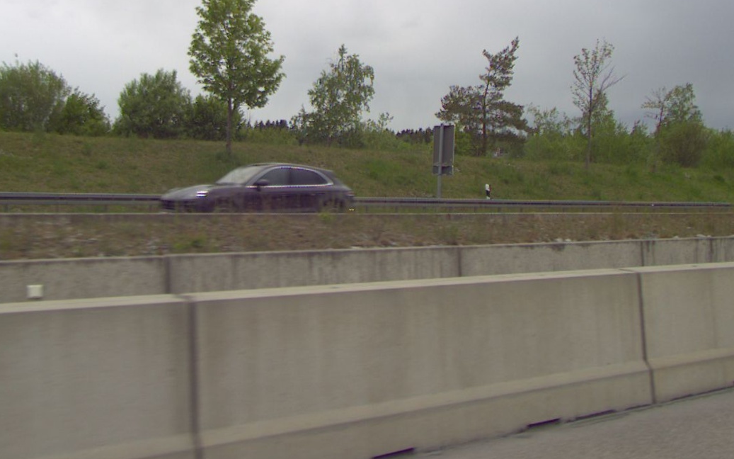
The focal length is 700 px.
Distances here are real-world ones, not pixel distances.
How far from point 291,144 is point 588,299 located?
109 feet

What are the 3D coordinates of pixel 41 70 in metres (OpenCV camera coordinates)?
(-15.16, -7.10, 30.56)

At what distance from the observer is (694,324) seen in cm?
576

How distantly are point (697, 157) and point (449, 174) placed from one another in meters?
41.7

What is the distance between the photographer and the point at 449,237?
8.75 meters

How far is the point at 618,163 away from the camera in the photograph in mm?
50800

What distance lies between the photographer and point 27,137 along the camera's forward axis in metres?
25.3

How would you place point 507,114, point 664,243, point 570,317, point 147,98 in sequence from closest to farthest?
point 570,317 < point 664,243 < point 147,98 < point 507,114

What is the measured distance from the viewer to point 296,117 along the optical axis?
3992 cm

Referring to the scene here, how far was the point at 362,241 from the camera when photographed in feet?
26.1

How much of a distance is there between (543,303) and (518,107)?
43602mm

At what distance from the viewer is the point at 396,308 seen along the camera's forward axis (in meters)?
4.00

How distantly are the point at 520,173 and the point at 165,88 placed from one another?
19360 mm

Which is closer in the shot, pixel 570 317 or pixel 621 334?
pixel 570 317

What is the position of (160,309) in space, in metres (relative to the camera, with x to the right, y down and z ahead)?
(-1.76, 0.65, 5.77)

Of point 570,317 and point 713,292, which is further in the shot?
point 713,292

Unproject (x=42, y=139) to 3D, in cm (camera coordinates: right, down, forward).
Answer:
(-1239, -326, 2517)

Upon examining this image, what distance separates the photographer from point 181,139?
32.0 m

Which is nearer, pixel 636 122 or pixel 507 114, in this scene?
pixel 507 114

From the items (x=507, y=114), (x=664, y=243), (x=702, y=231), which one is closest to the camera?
(x=664, y=243)

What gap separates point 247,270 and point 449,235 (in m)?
3.25

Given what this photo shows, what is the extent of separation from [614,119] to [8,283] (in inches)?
2289

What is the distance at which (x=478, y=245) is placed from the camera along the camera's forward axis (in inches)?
327
